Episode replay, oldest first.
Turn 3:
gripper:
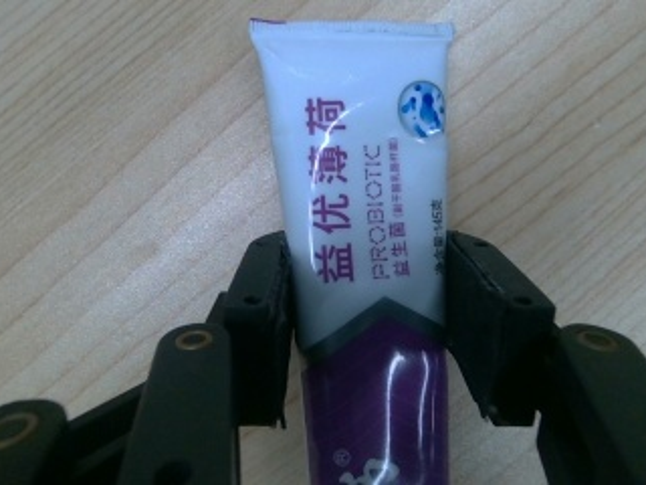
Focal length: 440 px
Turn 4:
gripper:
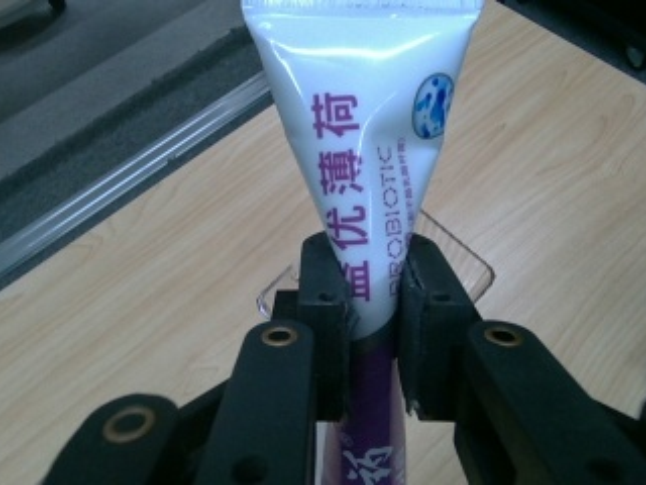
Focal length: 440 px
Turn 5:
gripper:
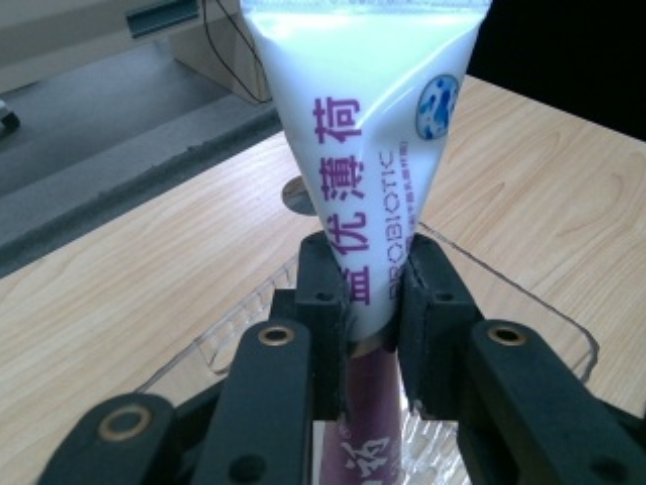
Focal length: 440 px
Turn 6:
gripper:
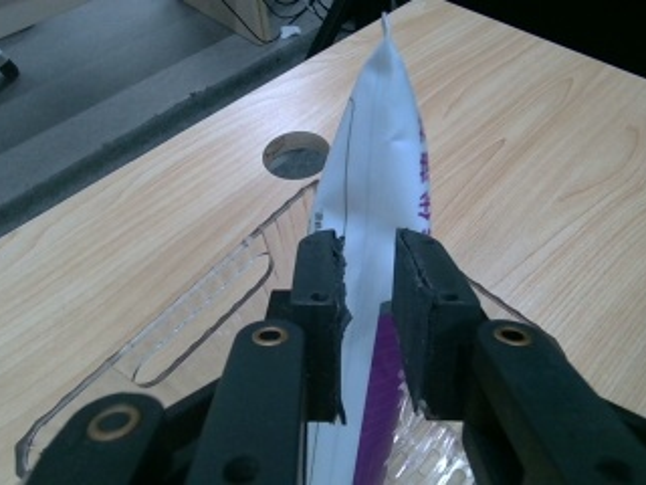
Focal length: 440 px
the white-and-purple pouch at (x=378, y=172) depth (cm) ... 8.3
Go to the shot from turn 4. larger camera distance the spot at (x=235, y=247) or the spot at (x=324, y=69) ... spot at (x=235, y=247)
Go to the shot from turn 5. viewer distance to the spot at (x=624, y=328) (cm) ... 25.2
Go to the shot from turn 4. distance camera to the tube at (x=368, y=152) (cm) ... 7.9
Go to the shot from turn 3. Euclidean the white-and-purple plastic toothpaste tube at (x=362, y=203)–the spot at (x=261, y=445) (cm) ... 7.5
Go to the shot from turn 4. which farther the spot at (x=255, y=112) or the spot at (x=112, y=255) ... spot at (x=255, y=112)
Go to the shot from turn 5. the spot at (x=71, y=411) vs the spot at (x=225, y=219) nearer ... spot at (x=71, y=411)
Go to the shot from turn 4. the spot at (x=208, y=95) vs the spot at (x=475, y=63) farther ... spot at (x=208, y=95)
